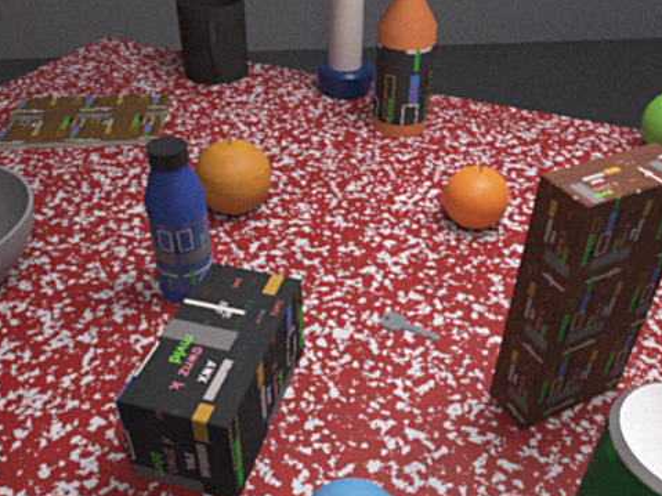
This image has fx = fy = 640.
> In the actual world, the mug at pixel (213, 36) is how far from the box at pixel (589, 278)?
0.618 meters
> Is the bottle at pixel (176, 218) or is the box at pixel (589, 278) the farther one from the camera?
the bottle
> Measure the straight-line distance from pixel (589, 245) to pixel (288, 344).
0.207 meters
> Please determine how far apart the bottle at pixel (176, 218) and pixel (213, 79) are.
0.462 meters
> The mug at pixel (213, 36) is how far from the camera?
0.824 meters
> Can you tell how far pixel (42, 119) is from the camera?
0.784 meters
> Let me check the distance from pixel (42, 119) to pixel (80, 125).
0.053 meters
